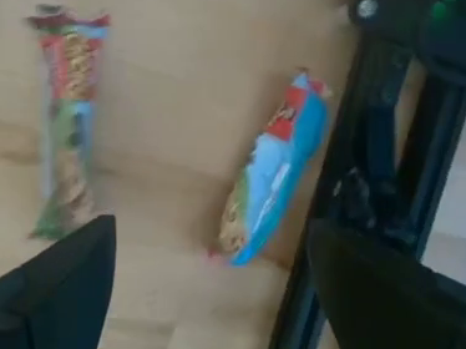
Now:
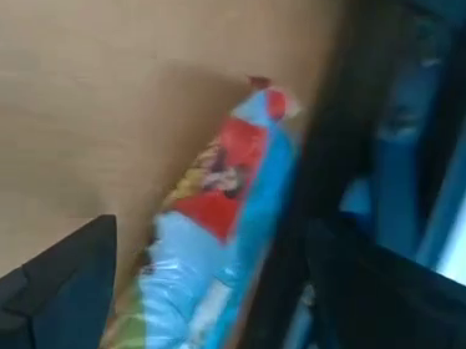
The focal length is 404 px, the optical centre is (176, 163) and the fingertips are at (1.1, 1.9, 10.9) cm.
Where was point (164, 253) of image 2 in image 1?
[258, 153]
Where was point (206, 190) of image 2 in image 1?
[278, 119]
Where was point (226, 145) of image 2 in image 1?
[287, 98]
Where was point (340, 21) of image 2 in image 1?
[355, 52]
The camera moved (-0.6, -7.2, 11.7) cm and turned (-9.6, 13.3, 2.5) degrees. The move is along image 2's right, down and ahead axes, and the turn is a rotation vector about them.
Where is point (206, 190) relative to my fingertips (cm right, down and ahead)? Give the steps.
In image 1: (278, 119)
Lens distortion: small
With the camera's turn undone = (278, 119) rotated by (9.6, -13.3, -2.5) degrees = (180, 48)
Shift in y = 48 - 190 = -142 px
Pixels from centre = 48 - 163 = -115 px
Depth = (focal length * move down - pixels from centre * move ahead) / shift = (404 * (-7.2) - (-115) * 11.7) / (-142) = (-2908.8 - (-1345.5)) / (-142) = -1563.3 / (-142) = 11.0 cm
Right of the camera = (x - centre x) * depth / focal length = (206 - 176) * 11.0 / 404 = 0.8 cm
Down from the camera = (y - centre y) * depth / focal length = (190 - 163) * 11.0 / 404 = 0.7 cm
From the fingertips = (right, down, depth) - fingertips = (0.8, 0.7, 11.0) - (1.1, 1.9, 10.9) = (-0.3, -1.2, 0.1) cm
Would closing now pinch that exact spot? maybe
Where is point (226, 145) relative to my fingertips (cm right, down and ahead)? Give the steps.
In image 1: (287, 98)
Lens distortion: small
With the camera's turn undone = (287, 98) rotated by (9.6, -13.3, -2.5) degrees = (189, 26)
Shift in y = 26 - 145 = -119 px
Pixels from centre = 26 - 163 = -137 px
Depth = (focal length * move down - pixels from centre * move ahead) / shift = (404 * (-7.2) - (-137) * 11.7) / (-119) = (-2908.8 - (-1602.9)) / (-119) = -1305.9 / (-119) = 11.0 cm
Right of the camera = (x - centre x) * depth / focal length = (226 - 176) * 11.0 / 404 = 1.4 cm
Down from the camera = (y - centre y) * depth / focal length = (145 - 163) * 11.0 / 404 = -0.5 cm
From the fingertips = (right, down, depth) - fingertips = (1.4, -0.5, 11.0) - (1.1, 1.9, 10.9) = (0.3, -2.4, 0.1) cm
Would closing now pinch that exact spot? no
